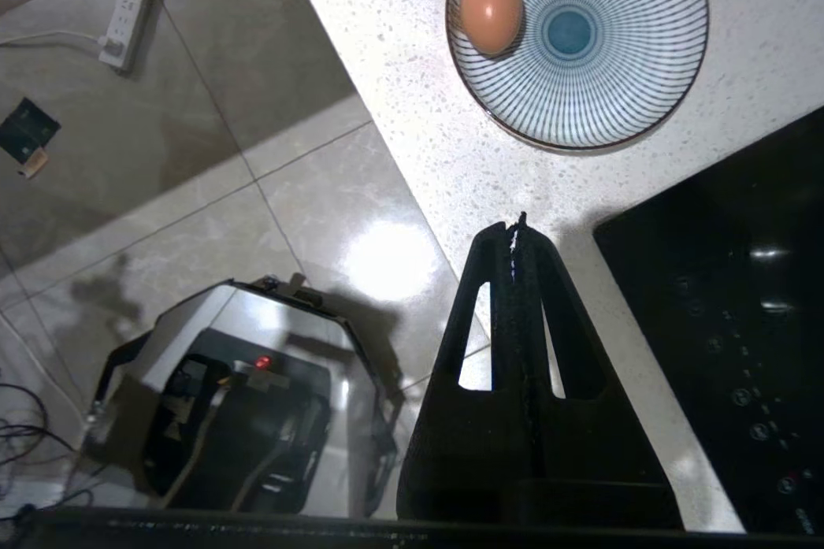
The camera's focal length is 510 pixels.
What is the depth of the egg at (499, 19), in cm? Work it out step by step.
True size ~ 4.0 cm
Opposite edges: (460, 19), (521, 19)
Size in the image = 521 - 460 = 61 px
Depth = focal length * true size / size in the image = 510 * 4.0 / 61 = 33.4 cm
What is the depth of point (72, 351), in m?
1.180
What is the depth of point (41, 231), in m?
1.171
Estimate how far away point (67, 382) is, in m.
1.181
